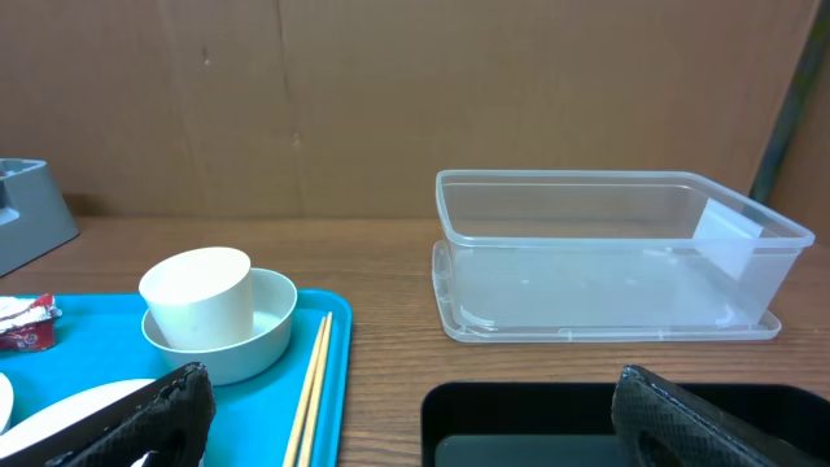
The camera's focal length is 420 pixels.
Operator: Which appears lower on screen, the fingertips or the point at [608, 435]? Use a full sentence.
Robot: In the photo, the point at [608, 435] appears lower than the fingertips.
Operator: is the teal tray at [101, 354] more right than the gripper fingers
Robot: No.
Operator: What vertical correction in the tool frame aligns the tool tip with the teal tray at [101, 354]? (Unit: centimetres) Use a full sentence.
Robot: The gripper's vertical error to the teal tray at [101, 354], expressed in its own frame, is 17.8 centimetres down.
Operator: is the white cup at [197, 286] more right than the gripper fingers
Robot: No.
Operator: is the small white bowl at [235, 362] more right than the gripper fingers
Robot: No.
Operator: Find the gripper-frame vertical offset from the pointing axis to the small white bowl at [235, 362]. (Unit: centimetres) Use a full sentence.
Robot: The gripper's vertical error to the small white bowl at [235, 362], expressed in its own frame, is 15.3 centimetres down.
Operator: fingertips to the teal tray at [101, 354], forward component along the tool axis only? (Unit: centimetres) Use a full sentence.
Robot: Depth-wise, along the approach, the teal tray at [101, 354] lies in front of the fingers by 21.3 centimetres.
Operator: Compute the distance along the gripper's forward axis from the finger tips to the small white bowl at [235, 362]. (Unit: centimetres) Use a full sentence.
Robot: Along where the gripper points, the separation between its tips and the small white bowl at [235, 362] is 17.7 centimetres.
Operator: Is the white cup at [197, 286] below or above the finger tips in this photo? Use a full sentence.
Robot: The white cup at [197, 286] appears above the finger tips in the photo.
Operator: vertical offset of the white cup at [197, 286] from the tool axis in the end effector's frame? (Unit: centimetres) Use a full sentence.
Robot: The gripper's vertical error to the white cup at [197, 286], expressed in its own frame, is 9.6 centimetres down.
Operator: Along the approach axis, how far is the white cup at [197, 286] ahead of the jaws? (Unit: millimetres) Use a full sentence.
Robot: The fingertips would come level with the white cup at [197, 286] after a forward move of 196 millimetres.
